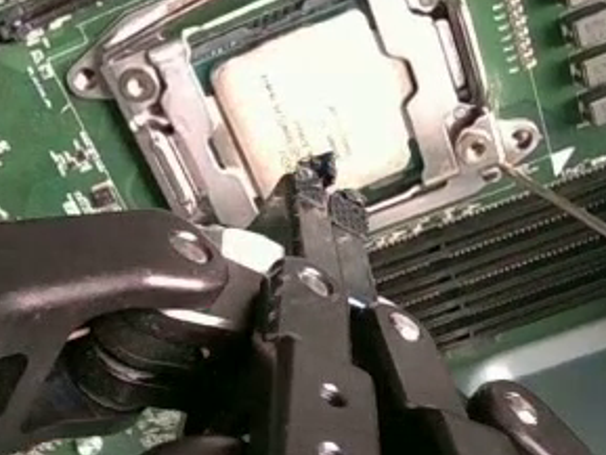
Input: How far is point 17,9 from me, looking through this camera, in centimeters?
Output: about 18.5 cm
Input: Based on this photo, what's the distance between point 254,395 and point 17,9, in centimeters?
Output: about 12.6 cm
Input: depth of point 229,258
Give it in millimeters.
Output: about 128 mm
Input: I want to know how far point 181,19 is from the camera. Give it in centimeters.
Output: about 19.3 cm
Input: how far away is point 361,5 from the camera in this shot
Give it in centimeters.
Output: about 19.2 cm
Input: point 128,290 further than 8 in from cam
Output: nope
